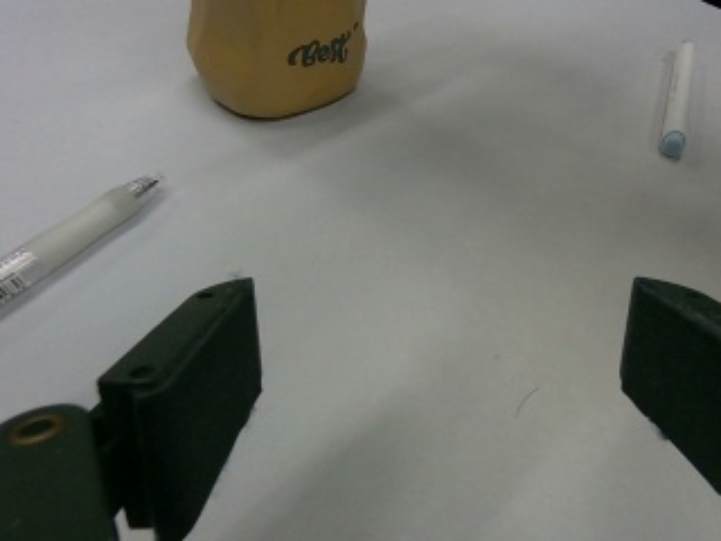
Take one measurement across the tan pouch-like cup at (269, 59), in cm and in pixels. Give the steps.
True size: about 7.8 cm
Endpoints: (194, 59), (363, 59)
Size in pixels = 363 - 194 = 169 px
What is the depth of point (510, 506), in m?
0.137
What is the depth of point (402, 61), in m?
0.291
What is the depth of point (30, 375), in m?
0.139
